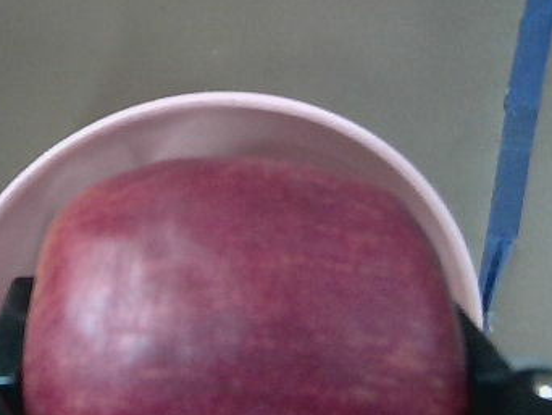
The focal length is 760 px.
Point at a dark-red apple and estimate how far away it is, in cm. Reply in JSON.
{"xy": [242, 357], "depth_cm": 10.7}
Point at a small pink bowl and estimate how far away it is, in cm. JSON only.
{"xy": [199, 123], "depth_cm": 18.1}
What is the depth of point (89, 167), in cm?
17.3
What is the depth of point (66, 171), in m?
0.168
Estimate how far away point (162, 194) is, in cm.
12.7
